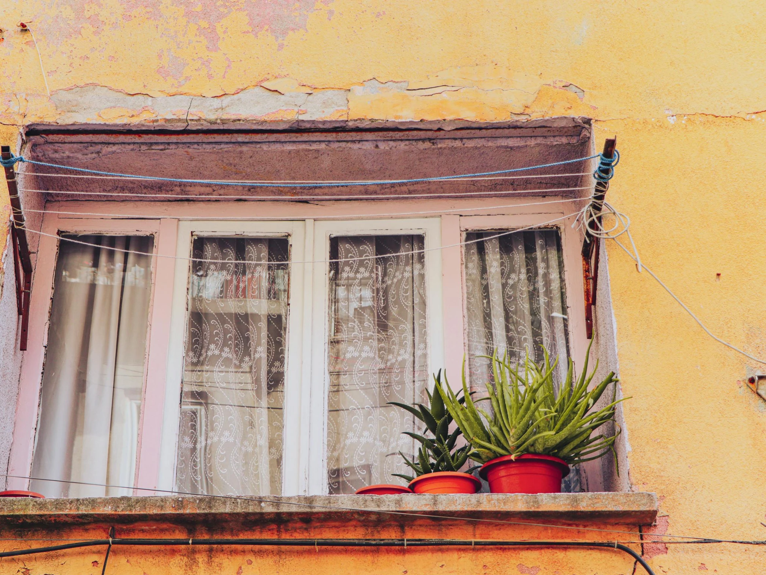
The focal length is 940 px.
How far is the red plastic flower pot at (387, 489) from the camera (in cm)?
341.6
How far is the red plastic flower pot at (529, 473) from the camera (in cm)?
333.2
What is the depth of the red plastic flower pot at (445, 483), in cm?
338.3
